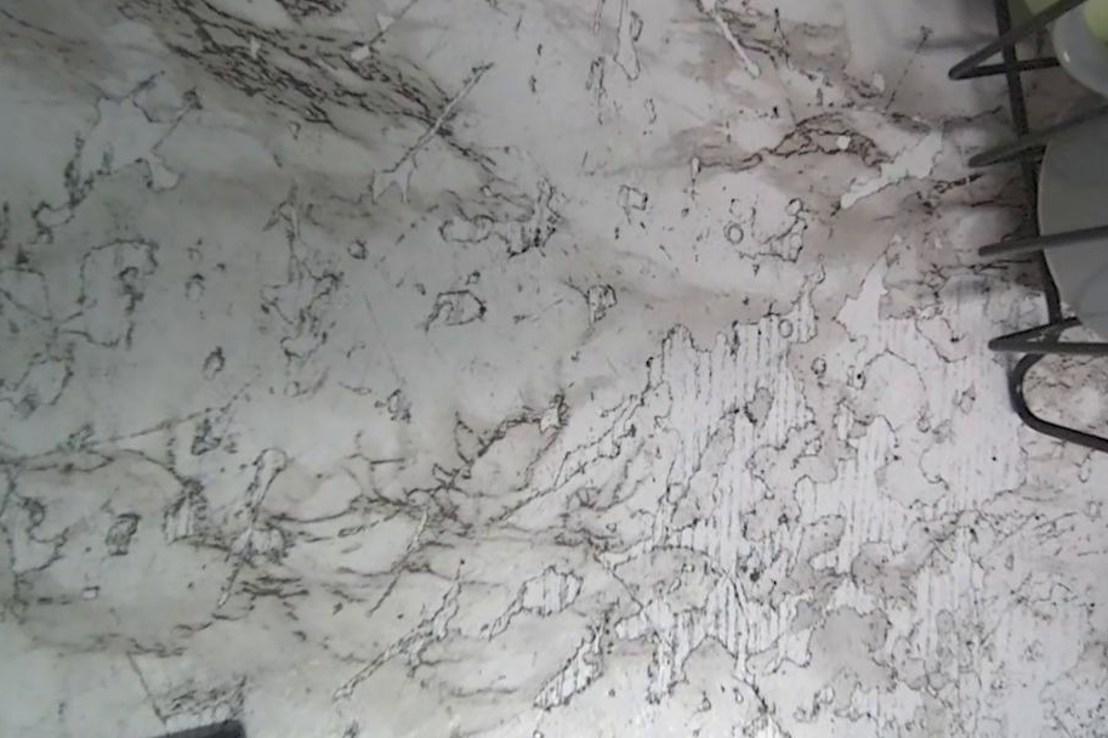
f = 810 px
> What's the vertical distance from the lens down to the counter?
The camera is at 215 millimetres.
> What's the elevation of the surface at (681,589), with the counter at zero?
Its height is 0 millimetres.
